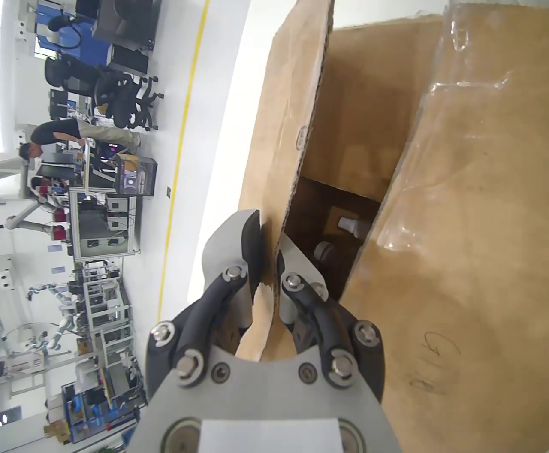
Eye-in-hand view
The surface at (183, 208) lies at a distance from the surface at (77, 75) of about 2.0 metres.
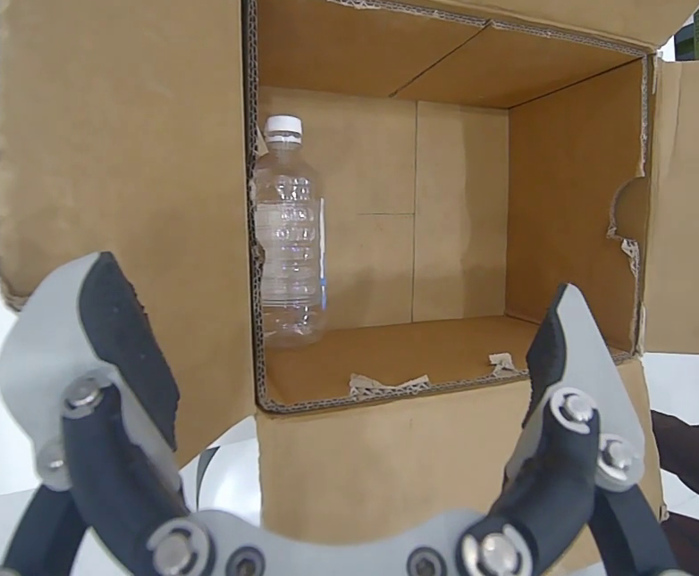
The surface at (374, 74) lies at a distance from the box @ (572, 166) of about 0.2 metres.
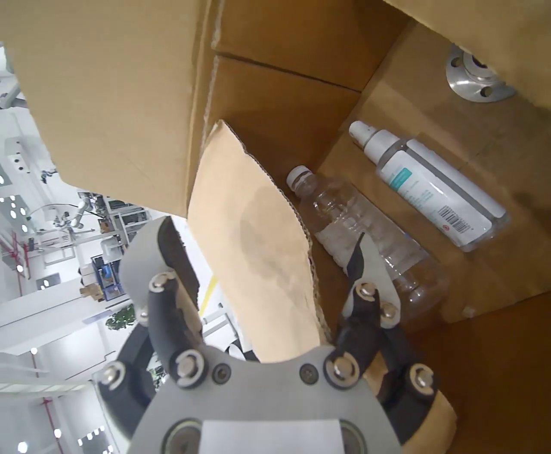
The small round metal flange @ (475, 75) lies at a distance from the surface at (218, 50) of about 0.2 metres.
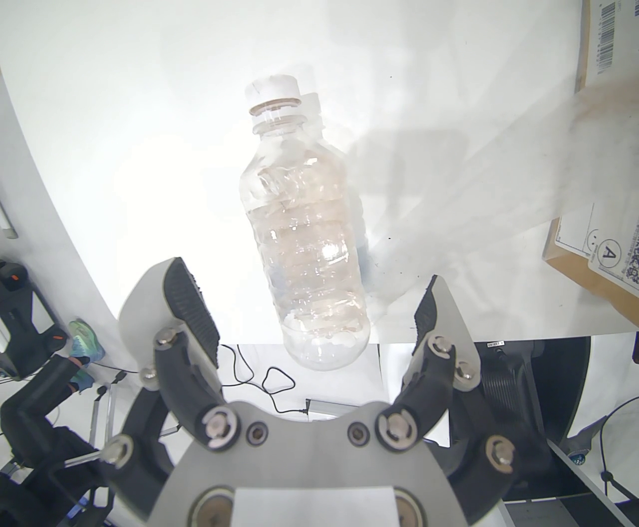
The surface at (410, 317) lies at a distance from the white table @ (125, 125) of about 0.3 metres.
